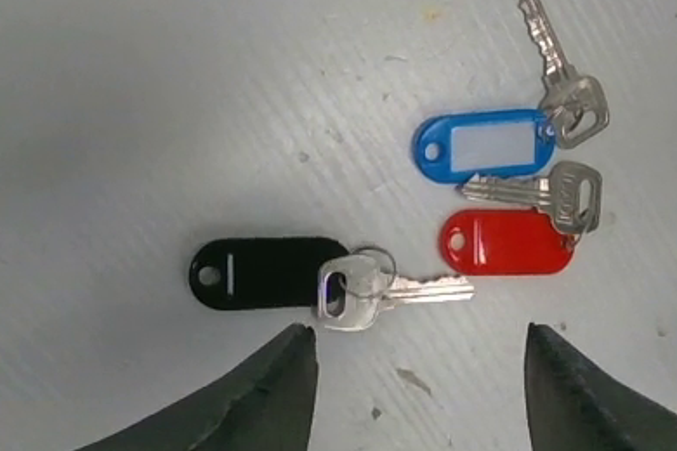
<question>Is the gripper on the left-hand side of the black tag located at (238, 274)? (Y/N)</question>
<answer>N</answer>
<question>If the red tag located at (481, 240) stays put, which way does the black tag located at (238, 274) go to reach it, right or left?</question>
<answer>right</answer>
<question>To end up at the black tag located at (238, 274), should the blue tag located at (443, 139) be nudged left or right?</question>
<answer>left</answer>
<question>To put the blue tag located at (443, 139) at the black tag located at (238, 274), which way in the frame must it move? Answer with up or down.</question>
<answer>down</answer>
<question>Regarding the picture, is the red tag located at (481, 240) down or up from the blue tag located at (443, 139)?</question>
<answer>down</answer>
